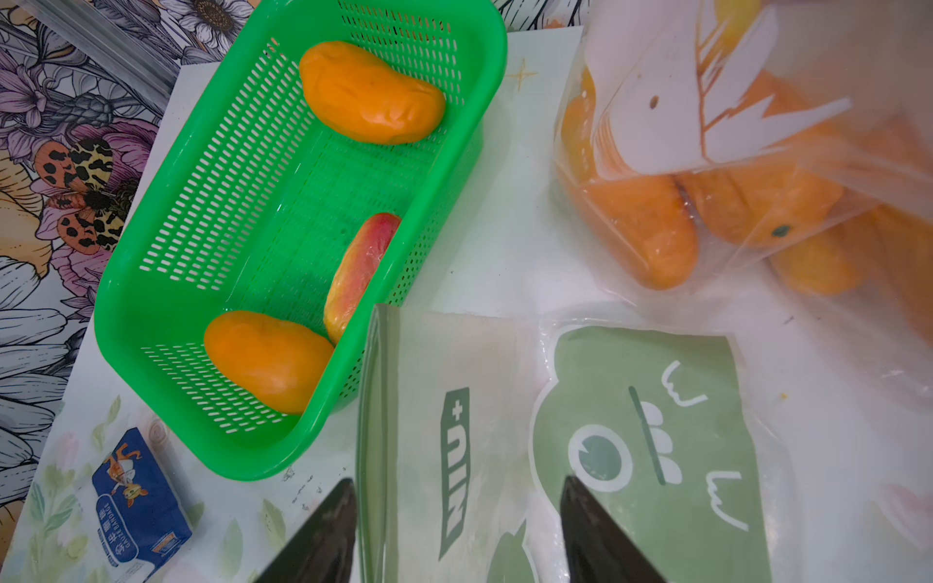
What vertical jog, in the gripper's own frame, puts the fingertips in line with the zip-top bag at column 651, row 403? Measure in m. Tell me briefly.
The gripper should go 0.075 m down.
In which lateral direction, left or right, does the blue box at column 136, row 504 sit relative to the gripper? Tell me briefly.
That's left.
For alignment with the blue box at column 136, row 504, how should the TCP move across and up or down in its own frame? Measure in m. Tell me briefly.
Move 0.308 m left and 0.209 m down.
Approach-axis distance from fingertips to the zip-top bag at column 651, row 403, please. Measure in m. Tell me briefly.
The zip-top bag is 0.117 m ahead.
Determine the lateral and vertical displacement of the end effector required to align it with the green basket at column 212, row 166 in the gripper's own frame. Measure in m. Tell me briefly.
It's 0.237 m left and 0.059 m up.
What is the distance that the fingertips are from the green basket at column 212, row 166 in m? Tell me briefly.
Looks like 0.363 m.
